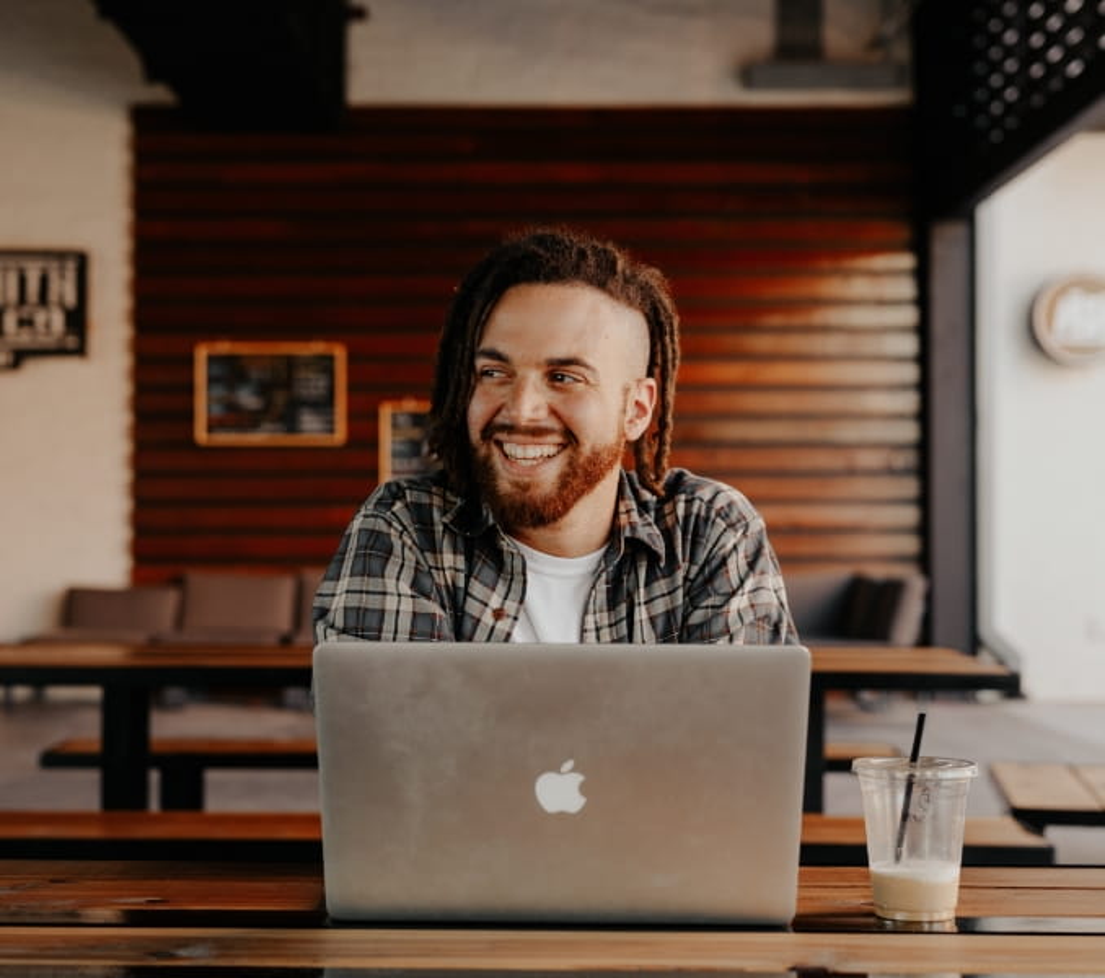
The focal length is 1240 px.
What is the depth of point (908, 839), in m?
1.126
